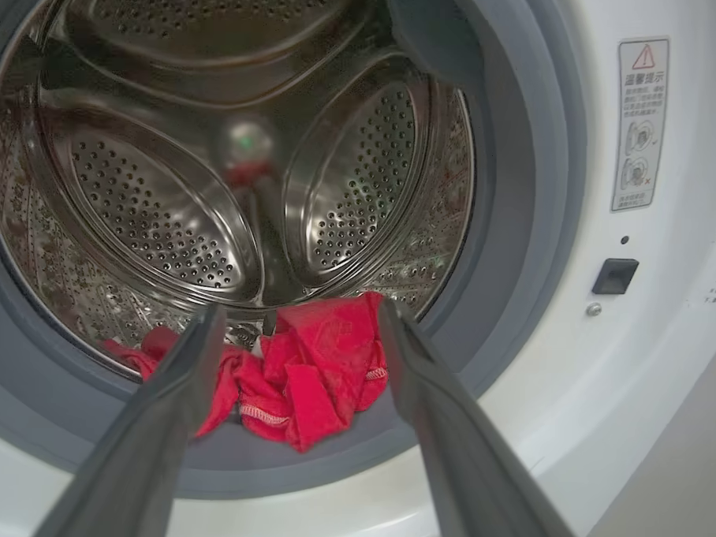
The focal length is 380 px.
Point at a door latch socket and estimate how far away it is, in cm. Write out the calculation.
Position in the image: (613, 275)
Edge pixels: (607, 294), (623, 259)
Apparent size = sqrt((623 - 607)**2 + (294 - 259)**2) = 38 px
Real size ~ 2.1 cm
Depth = focal length * real size / apparent size = 380 * 2.1 / 38 = 21.0 cm
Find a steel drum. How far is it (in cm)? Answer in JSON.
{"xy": [165, 198], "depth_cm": 50.6}
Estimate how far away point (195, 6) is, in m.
0.401
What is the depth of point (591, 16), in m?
0.146
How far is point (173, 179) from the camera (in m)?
0.495
